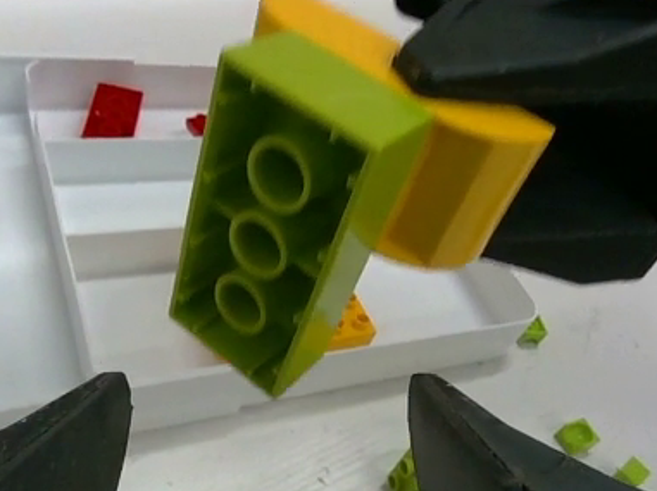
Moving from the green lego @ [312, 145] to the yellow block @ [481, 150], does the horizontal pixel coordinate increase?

yes

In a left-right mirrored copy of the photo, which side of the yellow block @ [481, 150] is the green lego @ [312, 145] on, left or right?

right

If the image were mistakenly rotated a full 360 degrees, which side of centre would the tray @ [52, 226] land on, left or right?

left

